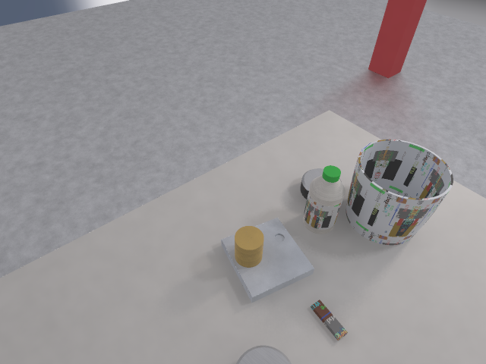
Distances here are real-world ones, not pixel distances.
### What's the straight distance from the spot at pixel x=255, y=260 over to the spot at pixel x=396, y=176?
around 354 millimetres

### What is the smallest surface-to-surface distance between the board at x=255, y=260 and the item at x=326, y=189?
around 47 millimetres

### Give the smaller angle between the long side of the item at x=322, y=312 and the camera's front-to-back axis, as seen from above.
around 34°

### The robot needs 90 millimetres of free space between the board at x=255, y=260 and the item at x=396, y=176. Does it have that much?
yep

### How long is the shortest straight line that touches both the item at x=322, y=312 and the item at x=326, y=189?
around 140 millimetres

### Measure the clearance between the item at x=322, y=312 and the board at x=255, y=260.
around 47 millimetres

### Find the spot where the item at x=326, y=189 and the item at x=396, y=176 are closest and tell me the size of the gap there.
around 21 millimetres

